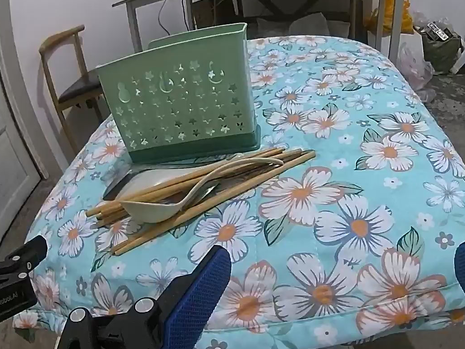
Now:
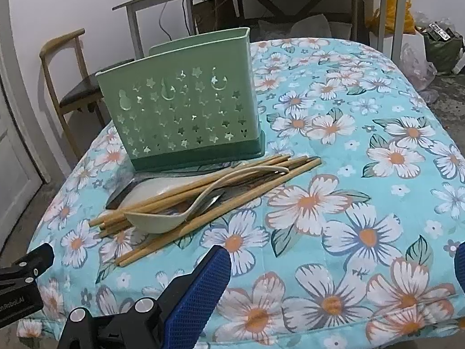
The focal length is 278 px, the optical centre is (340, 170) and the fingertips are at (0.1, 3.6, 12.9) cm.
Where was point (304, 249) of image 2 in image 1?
[296, 239]
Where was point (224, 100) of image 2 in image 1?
[221, 93]
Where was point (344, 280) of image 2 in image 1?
[336, 269]
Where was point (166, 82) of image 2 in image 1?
[164, 75]
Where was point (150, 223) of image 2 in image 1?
[146, 212]
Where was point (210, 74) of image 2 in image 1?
[207, 68]
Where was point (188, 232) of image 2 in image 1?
[183, 221]
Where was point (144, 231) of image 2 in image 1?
[140, 220]
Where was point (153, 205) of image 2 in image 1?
[150, 195]
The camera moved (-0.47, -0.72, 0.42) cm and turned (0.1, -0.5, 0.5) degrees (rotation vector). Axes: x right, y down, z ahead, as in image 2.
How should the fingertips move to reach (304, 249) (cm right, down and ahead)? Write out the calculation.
Match in image 1: (296, 239)
Lens distortion: small
Without the rotation = (296, 239) rotated by (-0.1, 0.5, -0.5) degrees = (299, 240)
Shift in y = 240 − 249 = -9 px, too small to triangulate
Depth ≈ 22.0 cm
Right of the camera ≈ -3.0 cm
Down from the camera ≈ 6.5 cm
From the fingertips = (right, down, depth) − fingertips = (-3.0, 6.5, 22.0) − (0.1, 3.6, 12.9) = (-3.1, 2.9, 9.1) cm
Is that point where the fingertips would close? no
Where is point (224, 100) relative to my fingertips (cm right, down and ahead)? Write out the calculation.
Match in image 1: (221, 93)
Lens distortion: too large to triangulate
Depth ≈ 26.6 cm
Right of the camera ≈ -12.1 cm
Down from the camera ≈ -7.3 cm
From the fingertips = (right, down, depth) − fingertips = (-12.1, -7.3, 26.6) − (0.1, 3.6, 12.9) = (-12.2, -10.9, 13.7) cm
Is that point where the fingertips would close? no
